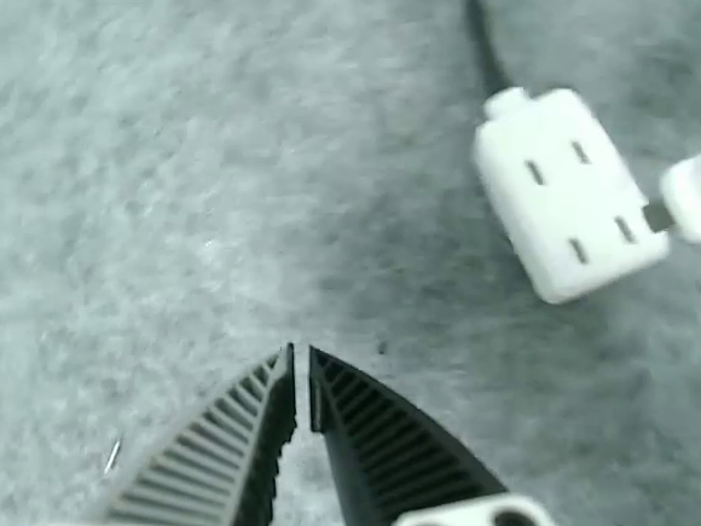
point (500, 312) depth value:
0.152 m
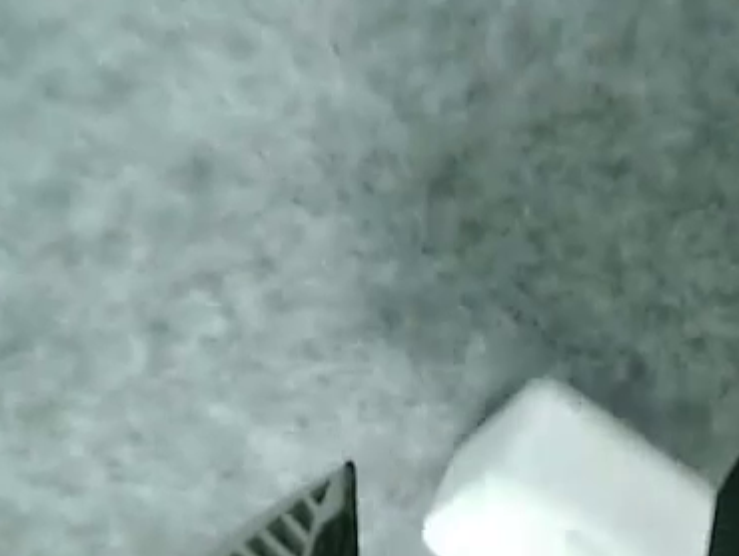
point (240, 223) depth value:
0.150 m
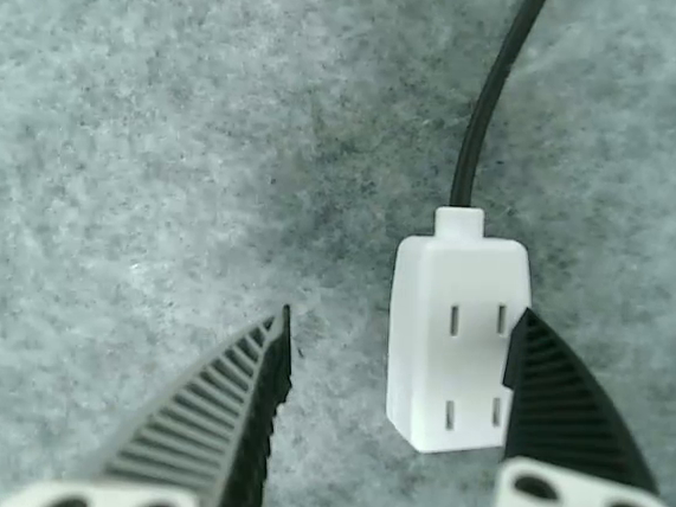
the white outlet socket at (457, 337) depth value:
0.119 m
